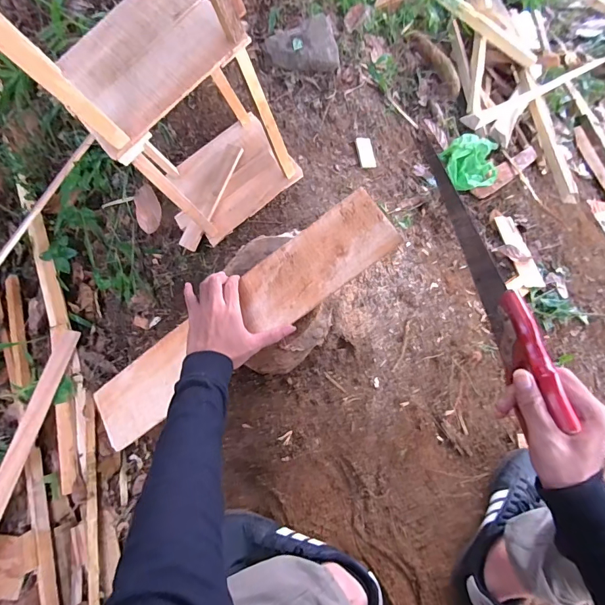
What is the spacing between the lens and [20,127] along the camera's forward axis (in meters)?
0.92

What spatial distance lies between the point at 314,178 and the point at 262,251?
308mm

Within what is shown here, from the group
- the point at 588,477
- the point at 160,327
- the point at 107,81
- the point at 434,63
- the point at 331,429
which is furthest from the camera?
the point at 434,63

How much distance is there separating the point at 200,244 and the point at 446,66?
2.751 feet

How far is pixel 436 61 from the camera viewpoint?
1.02m

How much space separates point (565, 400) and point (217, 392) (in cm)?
36.2

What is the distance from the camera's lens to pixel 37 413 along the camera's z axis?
874mm

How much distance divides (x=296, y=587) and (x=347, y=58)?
1.08 metres

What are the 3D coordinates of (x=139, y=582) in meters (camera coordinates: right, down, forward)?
(-0.114, 0.196, 0.286)

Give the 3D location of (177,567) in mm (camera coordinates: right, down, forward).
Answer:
(-93, 197, 302)

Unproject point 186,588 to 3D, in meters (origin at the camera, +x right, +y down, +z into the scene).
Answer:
(-0.083, 0.204, 0.291)

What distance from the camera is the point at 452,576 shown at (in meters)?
0.66

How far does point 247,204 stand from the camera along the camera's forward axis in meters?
0.80

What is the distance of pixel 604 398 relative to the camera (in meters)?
0.85

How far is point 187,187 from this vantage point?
821mm

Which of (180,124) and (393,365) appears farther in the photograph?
(180,124)

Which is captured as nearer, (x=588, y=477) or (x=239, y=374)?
(x=588, y=477)

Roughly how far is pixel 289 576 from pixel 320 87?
946 mm

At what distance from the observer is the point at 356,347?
717 mm

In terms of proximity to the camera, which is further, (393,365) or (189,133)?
(189,133)

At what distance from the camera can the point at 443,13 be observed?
44.93 inches

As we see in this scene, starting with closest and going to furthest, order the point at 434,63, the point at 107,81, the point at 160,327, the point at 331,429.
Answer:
the point at 107,81 → the point at 331,429 → the point at 160,327 → the point at 434,63

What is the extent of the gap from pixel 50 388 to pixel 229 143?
2.209 feet
